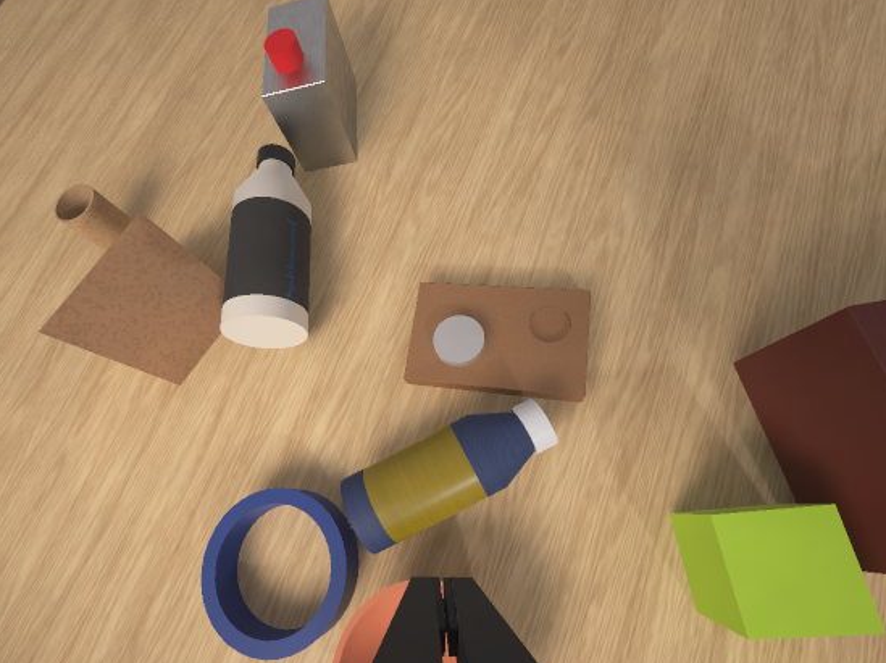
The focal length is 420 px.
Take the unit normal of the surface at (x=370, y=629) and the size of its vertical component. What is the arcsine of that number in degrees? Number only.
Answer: 32
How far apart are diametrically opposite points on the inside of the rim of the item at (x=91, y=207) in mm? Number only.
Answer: 35
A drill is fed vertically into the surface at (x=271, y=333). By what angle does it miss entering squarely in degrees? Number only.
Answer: 90
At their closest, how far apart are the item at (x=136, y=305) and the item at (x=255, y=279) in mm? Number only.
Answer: 6
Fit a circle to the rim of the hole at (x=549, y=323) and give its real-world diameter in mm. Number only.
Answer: 26
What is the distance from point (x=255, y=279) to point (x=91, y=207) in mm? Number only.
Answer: 187
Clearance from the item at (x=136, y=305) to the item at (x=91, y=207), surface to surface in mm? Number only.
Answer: 31
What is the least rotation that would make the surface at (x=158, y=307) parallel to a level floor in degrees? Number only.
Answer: 90
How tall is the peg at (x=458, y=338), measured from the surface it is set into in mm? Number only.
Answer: 8
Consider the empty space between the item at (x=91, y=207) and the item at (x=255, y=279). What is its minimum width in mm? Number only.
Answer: 123
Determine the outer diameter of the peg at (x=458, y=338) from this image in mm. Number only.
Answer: 33
